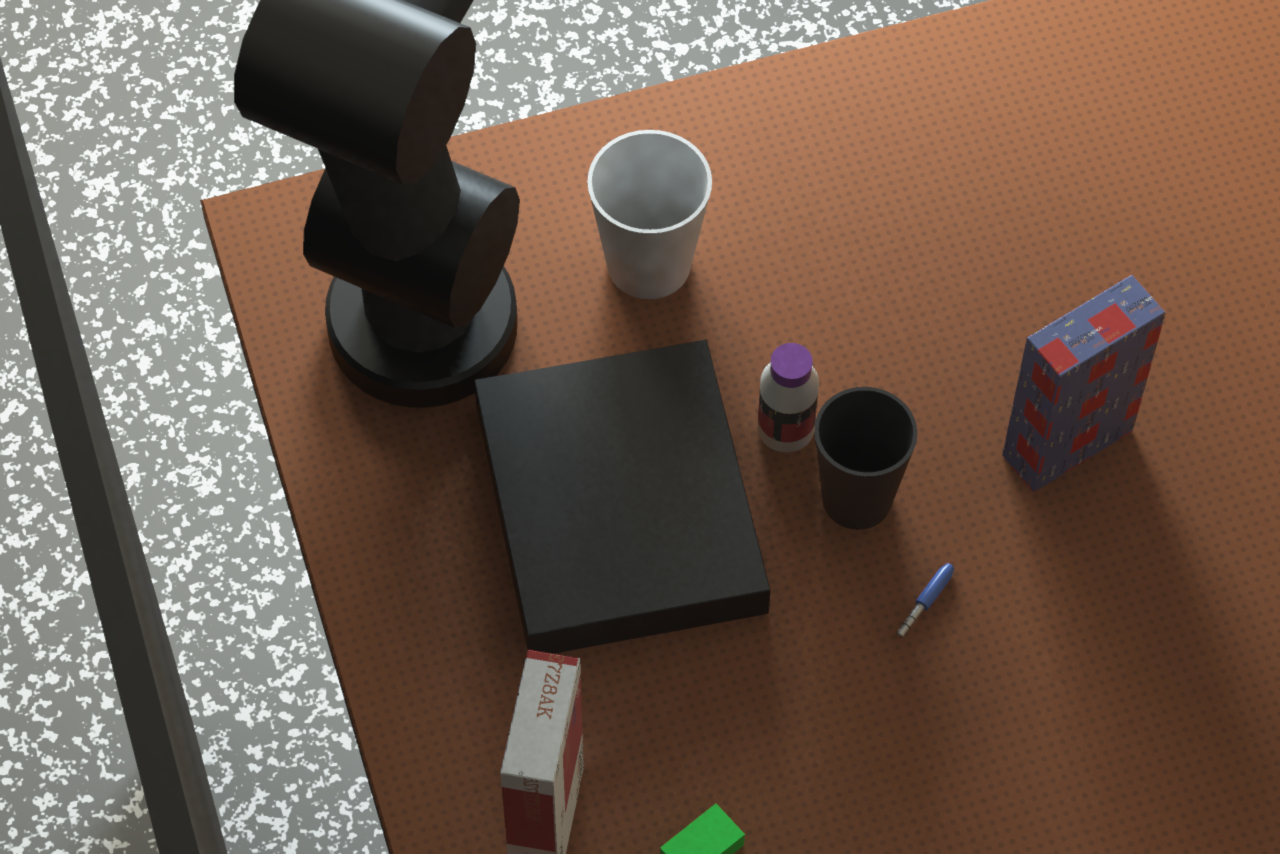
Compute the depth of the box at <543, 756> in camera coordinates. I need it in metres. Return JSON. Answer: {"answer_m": 2.03}
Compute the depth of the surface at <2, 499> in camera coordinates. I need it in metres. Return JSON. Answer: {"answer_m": 3.37}
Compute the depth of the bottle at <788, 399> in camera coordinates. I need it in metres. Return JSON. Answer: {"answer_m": 2.28}
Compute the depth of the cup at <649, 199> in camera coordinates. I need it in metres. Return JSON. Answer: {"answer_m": 2.41}
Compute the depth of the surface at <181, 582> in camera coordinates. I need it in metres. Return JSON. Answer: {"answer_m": 3.32}
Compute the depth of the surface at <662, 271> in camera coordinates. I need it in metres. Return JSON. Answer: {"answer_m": 2.37}
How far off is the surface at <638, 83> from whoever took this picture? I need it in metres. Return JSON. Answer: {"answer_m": 3.64}
